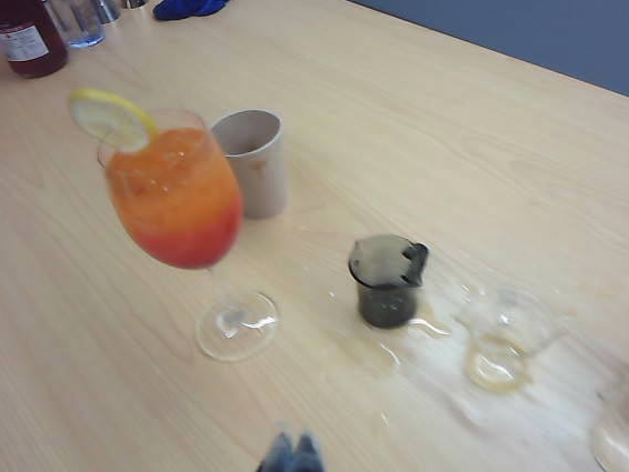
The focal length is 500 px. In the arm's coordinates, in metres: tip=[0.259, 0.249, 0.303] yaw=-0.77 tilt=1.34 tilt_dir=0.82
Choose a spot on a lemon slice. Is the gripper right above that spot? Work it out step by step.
Lemon slice: at (103, 113)
Spot straight below the gripper: below the picture
Error right in the picture ≈ -0.139 m
Error up in the picture ≈ 0.223 m
Picture right, in the arm's axes = (cos(yaw), sin(yaw)) = (cos(-0.77), sin(-0.77)) = (0.718, -0.696)
Picture up, in the arm's axes = (-sin(yaw), cos(yaw)) = (0.696, 0.718)
Move = error right × picture right + error up × picture up = -0.139 × (0.718, -0.696) + 0.223 × (0.696, 0.718) = (0.055, 0.257) m
Target = tip + move = (0.259, 0.249) + (0.055, 0.257) = (0.314, 0.506) m
Distance to move = √(0.055² + 0.257²) = 0.263 m
Lined up (within 0.02 m)? 0.263 ≥ 0.02, so no
